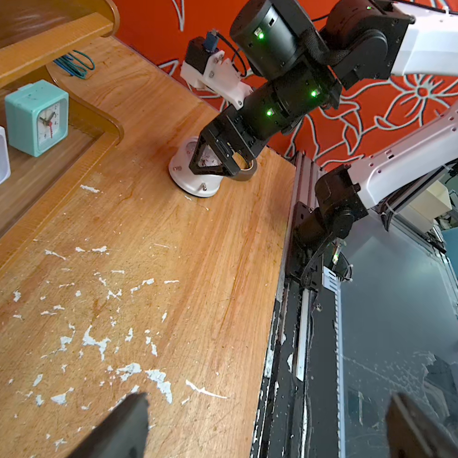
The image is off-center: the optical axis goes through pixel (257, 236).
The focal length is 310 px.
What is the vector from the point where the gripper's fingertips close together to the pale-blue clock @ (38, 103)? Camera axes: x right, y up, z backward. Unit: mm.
[-242, 177, -238]
